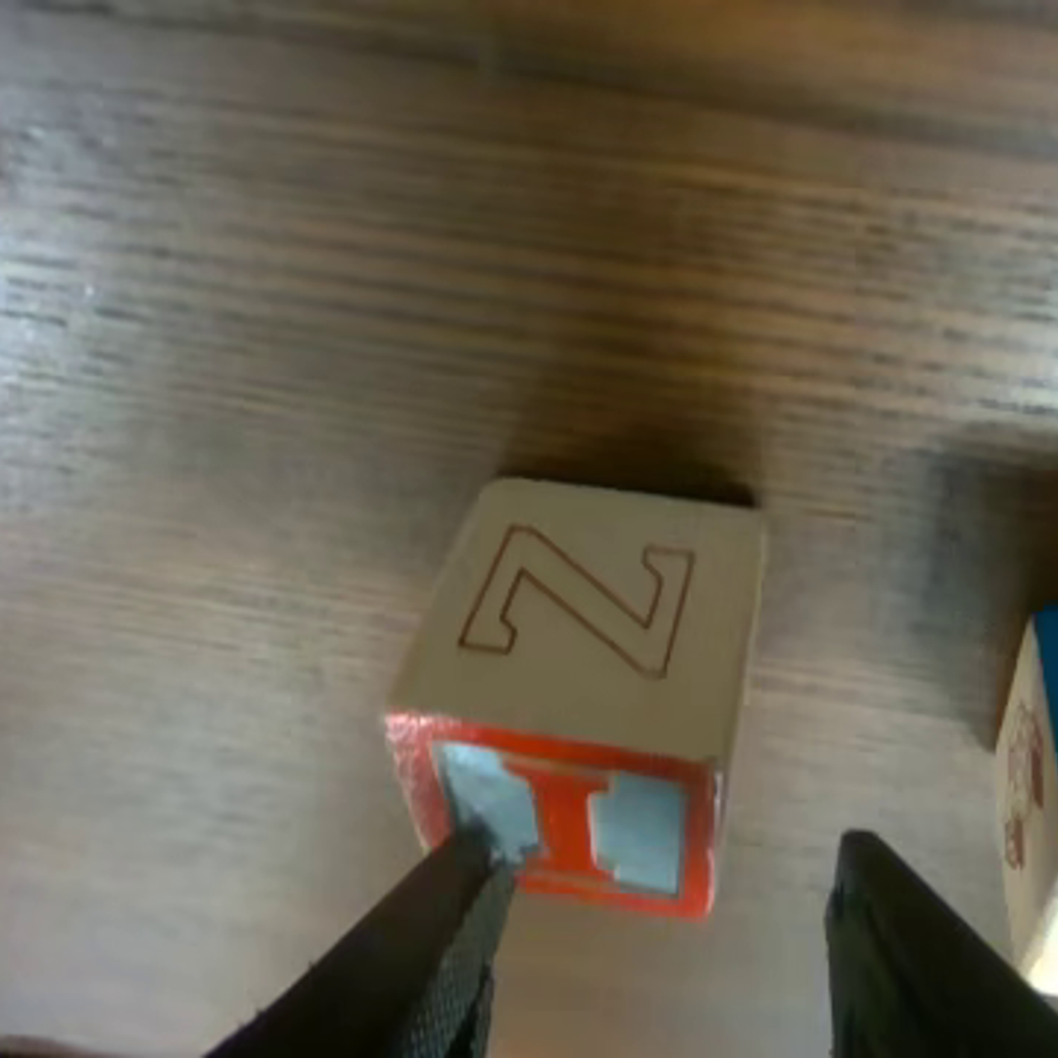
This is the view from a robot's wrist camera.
For the beige block at (571, 677), the width is 3 centimetres.
In this image, the depth of the beige block at (571, 677) is roughly 8 centimetres.
